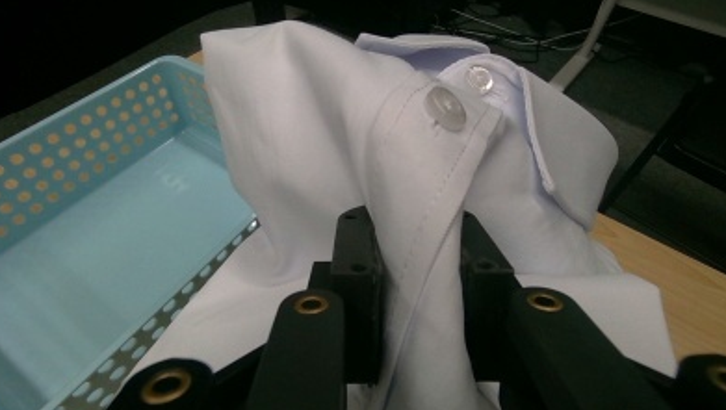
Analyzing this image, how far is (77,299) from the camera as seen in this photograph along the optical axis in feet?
1.058

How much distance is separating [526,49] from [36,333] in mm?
1965

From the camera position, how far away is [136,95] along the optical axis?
383 millimetres

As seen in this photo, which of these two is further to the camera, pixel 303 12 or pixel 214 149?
pixel 303 12

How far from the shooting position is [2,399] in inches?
10.88

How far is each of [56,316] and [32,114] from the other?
1.500 m

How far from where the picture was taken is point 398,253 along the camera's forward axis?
79 mm

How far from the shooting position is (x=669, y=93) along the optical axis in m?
1.641

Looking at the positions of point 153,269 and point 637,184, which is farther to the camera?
point 637,184

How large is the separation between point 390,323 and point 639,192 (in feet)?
4.994

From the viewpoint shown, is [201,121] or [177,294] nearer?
[177,294]

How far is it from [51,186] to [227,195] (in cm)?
14.7

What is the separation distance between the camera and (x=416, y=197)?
80 millimetres

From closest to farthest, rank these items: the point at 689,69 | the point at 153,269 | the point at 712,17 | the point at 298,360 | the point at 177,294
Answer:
1. the point at 298,360
2. the point at 177,294
3. the point at 153,269
4. the point at 712,17
5. the point at 689,69

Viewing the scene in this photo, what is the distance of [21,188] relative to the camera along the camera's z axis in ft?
1.098

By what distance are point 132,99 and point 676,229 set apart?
1452mm

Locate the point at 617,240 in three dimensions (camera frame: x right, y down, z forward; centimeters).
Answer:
(24.3, 3.4, 38.1)

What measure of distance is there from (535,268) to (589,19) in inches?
82.36

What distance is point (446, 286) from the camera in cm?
7.5

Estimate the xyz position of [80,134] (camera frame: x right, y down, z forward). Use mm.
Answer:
(-248, -62, 356)

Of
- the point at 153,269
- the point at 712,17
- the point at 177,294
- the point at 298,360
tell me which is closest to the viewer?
the point at 298,360

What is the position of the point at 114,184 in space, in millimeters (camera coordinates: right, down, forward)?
(-243, -20, 395)

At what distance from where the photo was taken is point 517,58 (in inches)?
69.12
